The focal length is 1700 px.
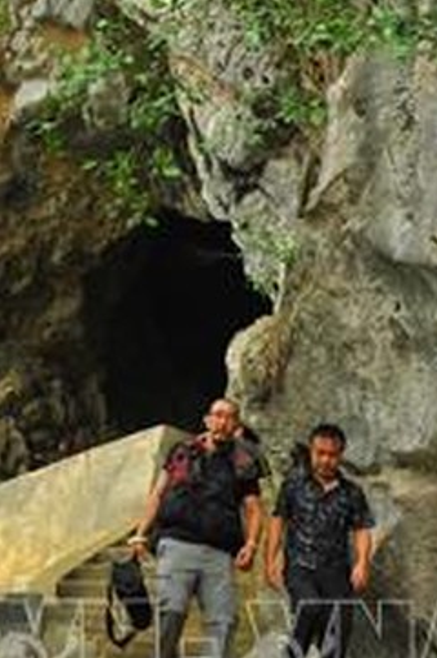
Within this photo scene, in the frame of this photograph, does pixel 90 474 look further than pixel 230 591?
Yes

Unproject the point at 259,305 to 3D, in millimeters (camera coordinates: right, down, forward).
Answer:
(512, -299, 21377)

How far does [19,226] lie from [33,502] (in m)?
5.83

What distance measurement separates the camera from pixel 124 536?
1164cm

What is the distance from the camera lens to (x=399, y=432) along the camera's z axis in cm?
1059

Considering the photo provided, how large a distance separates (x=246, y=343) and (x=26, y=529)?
2.12m

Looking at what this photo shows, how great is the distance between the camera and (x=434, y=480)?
10456mm

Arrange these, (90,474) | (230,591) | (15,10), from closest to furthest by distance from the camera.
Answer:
(230,591) < (90,474) < (15,10)

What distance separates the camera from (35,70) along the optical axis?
1664 centimetres

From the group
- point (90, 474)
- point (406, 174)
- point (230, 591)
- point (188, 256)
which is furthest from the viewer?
point (188, 256)

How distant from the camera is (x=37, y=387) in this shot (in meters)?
18.6

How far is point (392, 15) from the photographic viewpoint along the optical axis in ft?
30.5

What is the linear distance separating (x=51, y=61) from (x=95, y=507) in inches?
231

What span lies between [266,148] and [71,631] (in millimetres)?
4485

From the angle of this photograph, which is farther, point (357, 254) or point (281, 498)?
point (357, 254)

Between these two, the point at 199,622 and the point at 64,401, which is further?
the point at 64,401

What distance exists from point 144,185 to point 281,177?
3.99 m

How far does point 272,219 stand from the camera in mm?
12356

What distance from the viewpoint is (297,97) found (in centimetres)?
1105

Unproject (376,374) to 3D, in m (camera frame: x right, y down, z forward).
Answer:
(0.99, 0.28, 10.81)

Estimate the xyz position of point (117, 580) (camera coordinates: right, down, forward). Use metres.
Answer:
(-0.53, 1.32, 9.07)

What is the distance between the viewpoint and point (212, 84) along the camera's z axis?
1242cm

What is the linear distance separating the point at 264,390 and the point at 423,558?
189 cm
